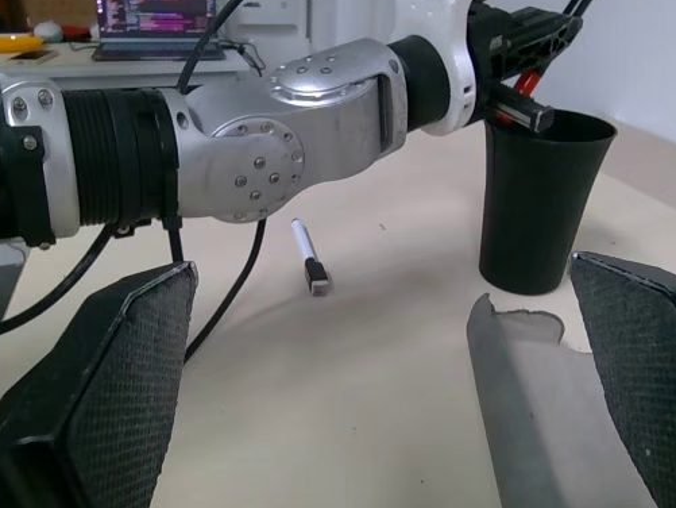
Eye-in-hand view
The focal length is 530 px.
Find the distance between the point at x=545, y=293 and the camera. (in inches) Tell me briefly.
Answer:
About 14.7 inches from the camera.
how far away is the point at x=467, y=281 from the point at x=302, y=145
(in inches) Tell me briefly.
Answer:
~7.6 inches
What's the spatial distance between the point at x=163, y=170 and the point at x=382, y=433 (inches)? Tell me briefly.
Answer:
Estimated: 6.2 inches.
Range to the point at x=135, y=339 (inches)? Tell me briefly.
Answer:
Close to 2.9 inches.
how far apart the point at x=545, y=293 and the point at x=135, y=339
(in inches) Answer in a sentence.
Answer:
I get 13.7 inches.
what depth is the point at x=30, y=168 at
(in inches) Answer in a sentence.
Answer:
I'd say 7.4 inches.
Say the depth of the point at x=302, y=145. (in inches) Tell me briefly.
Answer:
Maybe 9.3 inches.
